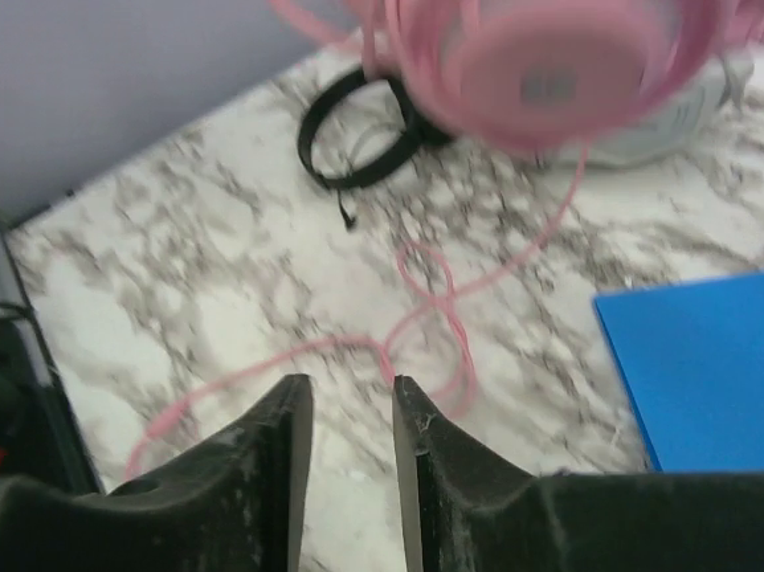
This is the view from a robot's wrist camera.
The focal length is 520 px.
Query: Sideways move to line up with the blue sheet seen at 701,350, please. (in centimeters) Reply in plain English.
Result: Centering the tool tip on the blue sheet seen at 701,350 calls for a sideways translation of 22.9 centimeters right.
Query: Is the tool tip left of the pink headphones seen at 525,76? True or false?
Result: True
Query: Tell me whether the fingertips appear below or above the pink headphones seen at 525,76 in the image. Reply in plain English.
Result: In the image, the fingertips are below the pink headphones seen at 525,76.
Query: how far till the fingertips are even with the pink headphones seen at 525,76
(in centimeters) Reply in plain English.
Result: Measured along the approach axis, the fingertips are short of the pink headphones seen at 525,76 by 8.1 centimeters.
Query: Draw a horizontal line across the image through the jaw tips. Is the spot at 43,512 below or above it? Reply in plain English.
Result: The spot at 43,512 appears below the jaw tips in the image.
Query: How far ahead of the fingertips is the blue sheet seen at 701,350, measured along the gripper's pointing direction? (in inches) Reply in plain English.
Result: Depth-wise, along the approach, the blue sheet seen at 701,350 lies in front of the fingers by 4.9 inches.
